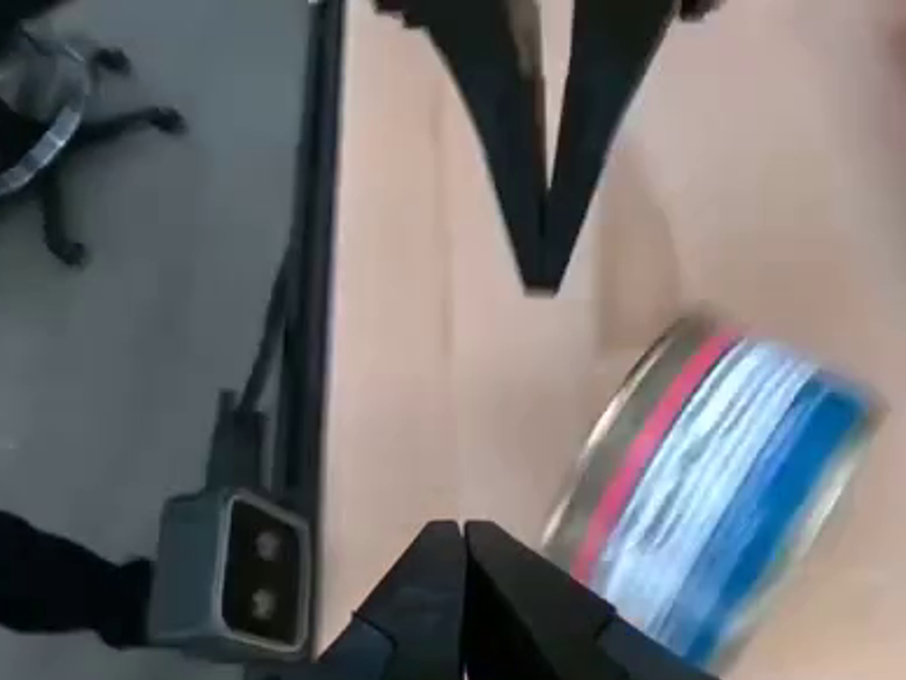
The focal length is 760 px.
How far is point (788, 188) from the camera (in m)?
0.253
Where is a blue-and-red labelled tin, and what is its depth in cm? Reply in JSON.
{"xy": [734, 428], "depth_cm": 14.7}
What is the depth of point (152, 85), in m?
1.973
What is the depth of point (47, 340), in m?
1.709
